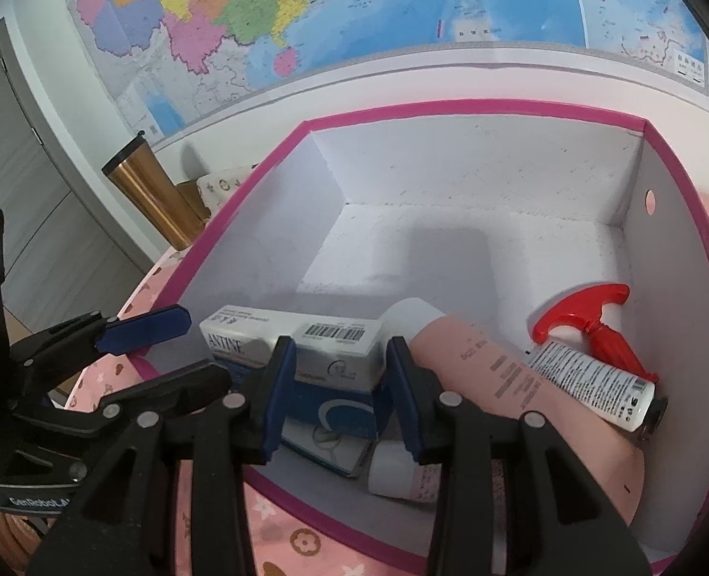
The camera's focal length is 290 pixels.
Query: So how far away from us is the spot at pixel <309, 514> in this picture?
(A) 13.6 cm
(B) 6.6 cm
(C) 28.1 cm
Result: B
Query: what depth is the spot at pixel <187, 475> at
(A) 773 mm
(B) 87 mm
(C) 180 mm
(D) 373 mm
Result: C
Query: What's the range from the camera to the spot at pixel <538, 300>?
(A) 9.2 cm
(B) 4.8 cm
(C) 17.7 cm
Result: C
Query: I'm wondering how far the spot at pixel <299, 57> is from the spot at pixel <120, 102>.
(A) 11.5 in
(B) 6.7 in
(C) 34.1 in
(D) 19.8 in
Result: D
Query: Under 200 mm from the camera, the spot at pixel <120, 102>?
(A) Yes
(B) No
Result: B
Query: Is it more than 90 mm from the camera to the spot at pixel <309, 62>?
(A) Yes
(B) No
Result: A
